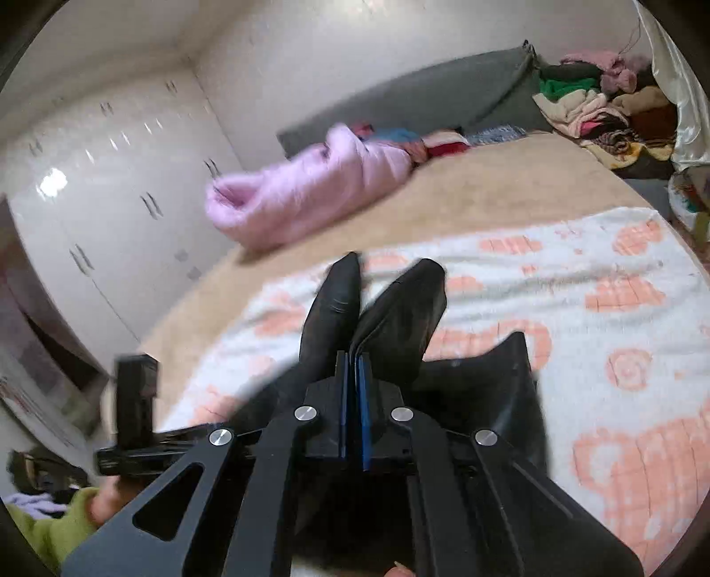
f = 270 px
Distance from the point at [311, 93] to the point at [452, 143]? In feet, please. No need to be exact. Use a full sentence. The 3D distance between the point at [452, 143] and the point at [311, 93] comes to 5 ft.
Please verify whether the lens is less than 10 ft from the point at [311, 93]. yes
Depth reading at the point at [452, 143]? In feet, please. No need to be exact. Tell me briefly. The point at [452, 143] is at a depth of 4 ft.
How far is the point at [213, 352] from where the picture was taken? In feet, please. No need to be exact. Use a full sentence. The range from the camera to the point at [213, 352] is 2 ft.
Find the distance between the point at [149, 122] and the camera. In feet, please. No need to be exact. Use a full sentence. The camera's distance to the point at [149, 122] comes out to 5 ft.
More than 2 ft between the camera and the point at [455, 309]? no
